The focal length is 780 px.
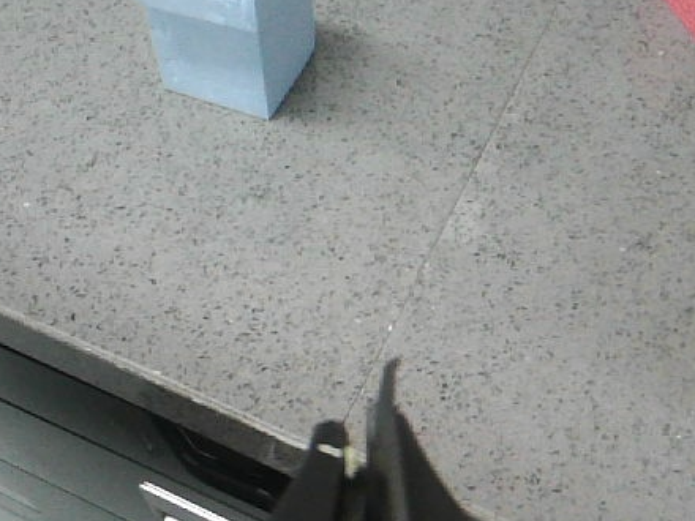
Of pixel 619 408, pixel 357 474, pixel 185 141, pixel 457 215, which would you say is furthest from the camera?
pixel 185 141

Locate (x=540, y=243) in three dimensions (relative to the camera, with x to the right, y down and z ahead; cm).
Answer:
(8.6, -0.7, 34.5)

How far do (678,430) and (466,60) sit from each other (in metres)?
0.218

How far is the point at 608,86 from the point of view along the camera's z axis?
40.5 centimetres

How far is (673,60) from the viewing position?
416mm

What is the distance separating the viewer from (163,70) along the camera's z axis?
39.1 cm

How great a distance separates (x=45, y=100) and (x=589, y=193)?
27.2 centimetres

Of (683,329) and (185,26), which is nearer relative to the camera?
(683,329)

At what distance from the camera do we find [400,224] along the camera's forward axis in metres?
0.350

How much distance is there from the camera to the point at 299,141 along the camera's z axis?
381mm

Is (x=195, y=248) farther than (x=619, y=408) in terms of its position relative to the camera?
Yes

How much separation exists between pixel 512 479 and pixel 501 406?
28mm

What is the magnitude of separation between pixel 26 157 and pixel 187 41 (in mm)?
95

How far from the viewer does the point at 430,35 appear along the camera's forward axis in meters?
0.428

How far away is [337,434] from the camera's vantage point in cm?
10.3

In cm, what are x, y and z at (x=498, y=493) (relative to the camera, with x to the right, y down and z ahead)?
(5.4, 8.4, 28.0)

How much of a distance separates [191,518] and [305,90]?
13.85 inches

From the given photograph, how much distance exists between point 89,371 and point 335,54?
20.7 centimetres

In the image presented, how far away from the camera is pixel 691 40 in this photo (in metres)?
0.426

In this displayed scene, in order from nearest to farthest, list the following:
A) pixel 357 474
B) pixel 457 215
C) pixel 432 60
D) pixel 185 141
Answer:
pixel 357 474
pixel 457 215
pixel 185 141
pixel 432 60

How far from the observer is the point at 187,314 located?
0.322 meters

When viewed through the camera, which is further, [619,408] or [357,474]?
[619,408]

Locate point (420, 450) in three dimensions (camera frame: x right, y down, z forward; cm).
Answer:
(0.9, 2.3, 9.4)
